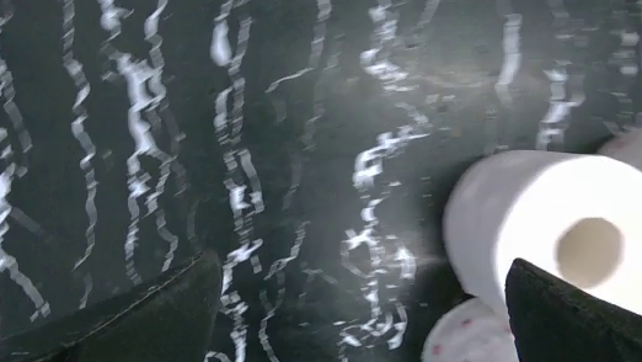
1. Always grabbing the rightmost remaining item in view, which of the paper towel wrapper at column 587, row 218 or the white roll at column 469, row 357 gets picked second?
The white roll
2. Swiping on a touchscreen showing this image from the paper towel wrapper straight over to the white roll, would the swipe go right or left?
Left
